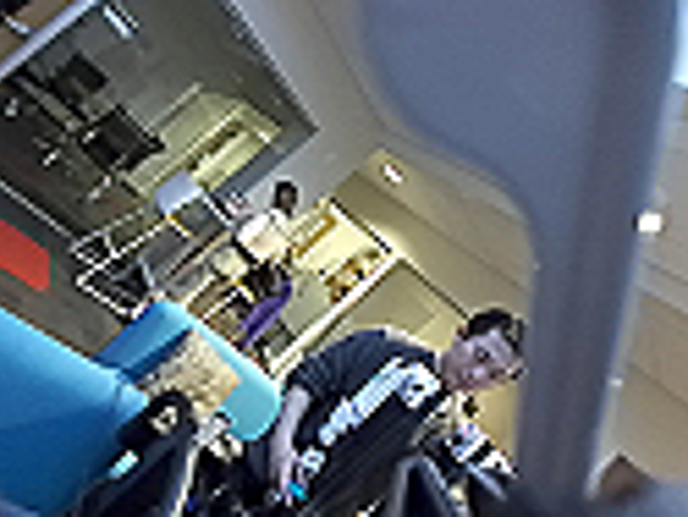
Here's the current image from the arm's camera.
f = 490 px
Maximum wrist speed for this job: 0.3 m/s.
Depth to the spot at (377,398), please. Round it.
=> About 1.4 m.
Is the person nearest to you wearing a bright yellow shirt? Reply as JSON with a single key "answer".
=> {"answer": "no"}
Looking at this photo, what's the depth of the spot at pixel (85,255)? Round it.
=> About 4.2 m.
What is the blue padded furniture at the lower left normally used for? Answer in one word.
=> Sitting
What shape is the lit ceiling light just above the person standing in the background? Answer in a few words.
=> Small and roundish
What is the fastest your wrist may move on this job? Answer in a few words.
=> 0.3 m/s
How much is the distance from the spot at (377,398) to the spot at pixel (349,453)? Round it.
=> About 0.2 m.
